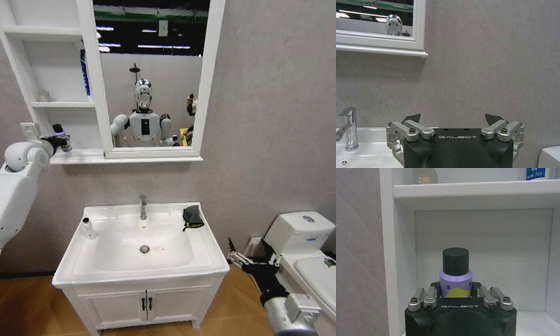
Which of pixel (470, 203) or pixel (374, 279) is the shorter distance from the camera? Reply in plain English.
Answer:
Pixel (470, 203) is in front.
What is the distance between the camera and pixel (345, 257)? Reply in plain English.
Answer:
Roughly 26.1 centimeters from the viewpoint.
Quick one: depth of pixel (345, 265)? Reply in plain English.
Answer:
The depth is 26.3 centimeters.
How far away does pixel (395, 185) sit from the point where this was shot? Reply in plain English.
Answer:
About 18.0 centimeters from the camera.
